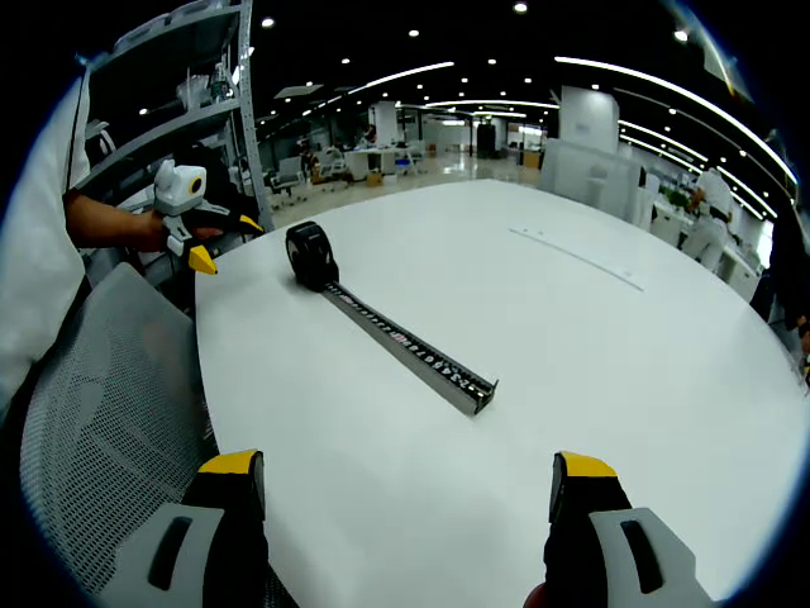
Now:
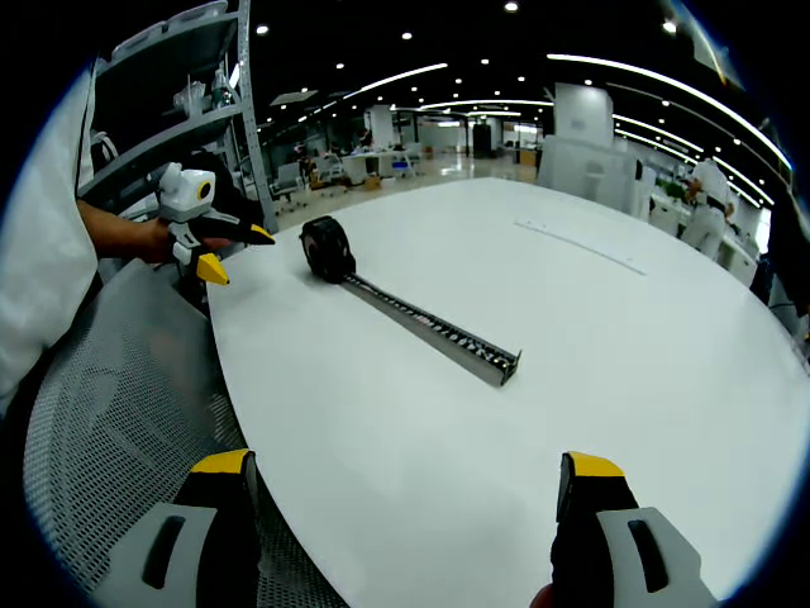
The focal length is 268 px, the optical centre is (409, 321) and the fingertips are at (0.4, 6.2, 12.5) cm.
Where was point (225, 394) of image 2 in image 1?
[204, 400]
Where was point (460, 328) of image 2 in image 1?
[436, 350]
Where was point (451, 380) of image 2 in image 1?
[422, 406]
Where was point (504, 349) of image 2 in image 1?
[481, 376]
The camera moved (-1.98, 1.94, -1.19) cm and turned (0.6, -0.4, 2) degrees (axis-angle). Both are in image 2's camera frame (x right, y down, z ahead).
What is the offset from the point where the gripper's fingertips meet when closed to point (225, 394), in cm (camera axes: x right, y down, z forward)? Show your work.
Same point in image 1: (204, 400)
Lens distortion: too large to triangulate
Depth ~ 22.7 cm
Right of the camera ~ -19.4 cm
Down from the camera ~ 7.7 cm
From the fingertips = (right, down, depth) - fingertips = (-19.4, 7.7, 22.7) - (0.4, 6.2, 12.5) = (-19.8, 1.5, 10.2) cm
Would closing now pinch that exact spot? no
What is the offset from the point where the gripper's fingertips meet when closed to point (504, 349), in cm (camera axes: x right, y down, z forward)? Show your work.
Same point in image 1: (481, 376)
Lens distortion: small
Corrected for the turn = (481, 376) rotated by (-0.6, 0.4, -2) degrees = (485, 376)
Disparity in y = 376 - 349 = 27 px
Pixels from centre = 376 - 321 = 55 px
Depth = (focal length * move down - pixels from centre * move ahead) / disparity = (268 * 1.94 - 55 * (-1.19)) / 27 = (519.92 - (-65.45)) / 27 = 585.37 / 27 = 21.7 cm
Right of the camera ~ 8.1 cm
Down from the camera ~ 2.4 cm
From the fingertips = (right, down, depth) - fingertips = (8.1, 2.4, 21.7) - (0.4, 6.2, 12.5) = (7.7, -3.8, 9.2) cm
Would closing now pinch that exact spot? no
